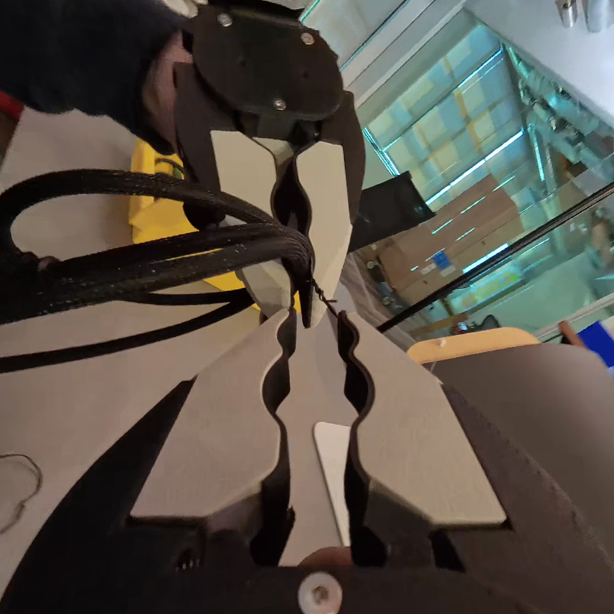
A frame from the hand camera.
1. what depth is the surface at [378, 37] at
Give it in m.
4.806 m
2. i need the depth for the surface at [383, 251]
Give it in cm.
449.8 cm
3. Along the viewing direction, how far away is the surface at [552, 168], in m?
5.139 m
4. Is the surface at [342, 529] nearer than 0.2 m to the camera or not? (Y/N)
N
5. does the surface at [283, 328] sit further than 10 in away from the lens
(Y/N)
N
